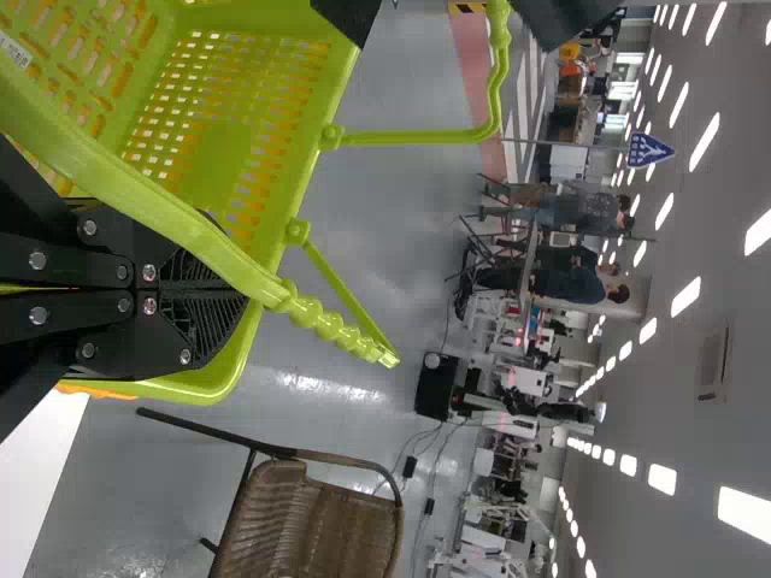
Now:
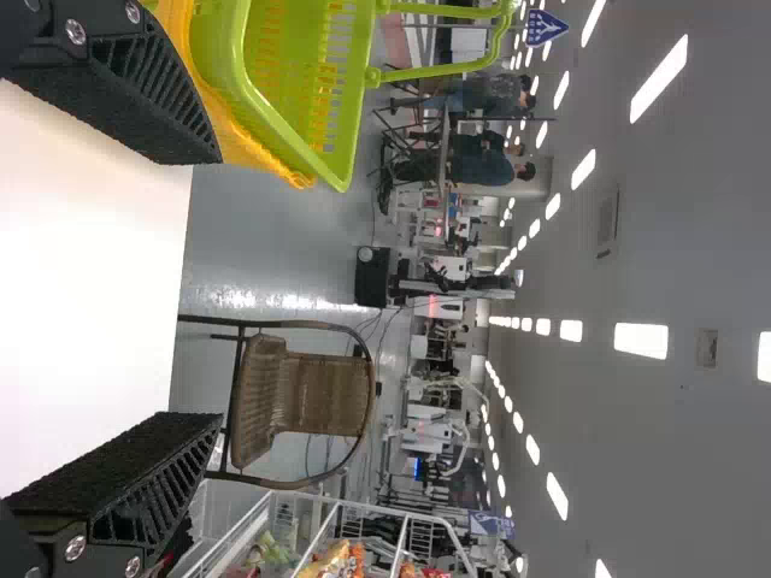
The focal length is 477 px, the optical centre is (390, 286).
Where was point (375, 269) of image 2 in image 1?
[439, 378]
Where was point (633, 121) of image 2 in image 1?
[747, 253]
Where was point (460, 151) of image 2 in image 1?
[548, 264]
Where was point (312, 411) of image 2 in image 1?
[323, 556]
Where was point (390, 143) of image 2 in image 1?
[474, 250]
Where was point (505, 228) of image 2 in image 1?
[593, 344]
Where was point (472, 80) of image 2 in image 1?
[567, 195]
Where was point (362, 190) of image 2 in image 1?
[437, 294]
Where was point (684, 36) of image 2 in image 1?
out of view
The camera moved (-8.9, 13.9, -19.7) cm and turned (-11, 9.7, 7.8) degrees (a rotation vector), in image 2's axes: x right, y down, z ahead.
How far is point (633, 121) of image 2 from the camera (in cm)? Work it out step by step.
Same point in image 1: (747, 253)
Lens distortion: small
Without the rotation = (747, 253) rotated by (11, -9.7, -7.8) degrees = (632, 126)
Shift in y = 126 − 121 = 5 px, too small to triangulate
Depth by eye ≈ 490.7 cm
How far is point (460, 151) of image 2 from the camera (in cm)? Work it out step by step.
Same point in image 1: (548, 264)
Lens distortion: small
Without the rotation = (548, 264) rotated by (11, -9.7, -7.8) degrees = (455, 157)
Shift in y = 157 − 151 = 6 px, too small to triangulate
Depth by eye ≈ 596.5 cm
